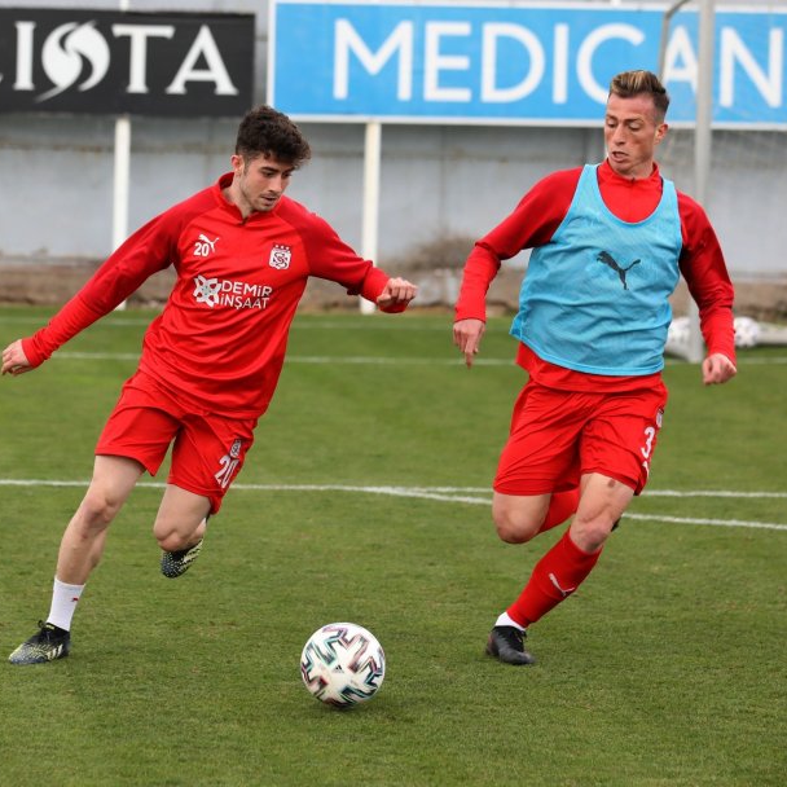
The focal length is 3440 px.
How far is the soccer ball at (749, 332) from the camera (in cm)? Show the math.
Edges: (747, 316), (747, 347)
Real size ≈ 30.7 cm
Size in pixels = 347 − 316 = 31 px
Depth = focal length × real size ÷ size in pixels = 3440 × 30.7 ÷ 31 = 3406.7 cm
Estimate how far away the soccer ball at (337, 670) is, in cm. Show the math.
Edges: (299, 665), (386, 665)
Real size ≈ 27.3 cm
Size in pixels = 386 − 299 = 87 px
Depth = focal length × real size ÷ size in pixels = 3440 × 27.3 ÷ 87 = 1079.4 cm
